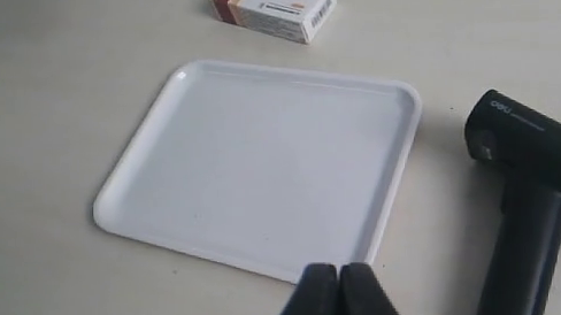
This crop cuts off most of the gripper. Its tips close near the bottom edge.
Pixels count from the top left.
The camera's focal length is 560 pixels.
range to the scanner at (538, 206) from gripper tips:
0.276 metres
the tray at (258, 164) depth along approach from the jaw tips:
0.355 metres
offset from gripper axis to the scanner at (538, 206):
0.131 metres right, 0.088 metres down
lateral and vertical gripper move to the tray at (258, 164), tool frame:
0.065 metres left, 0.111 metres down
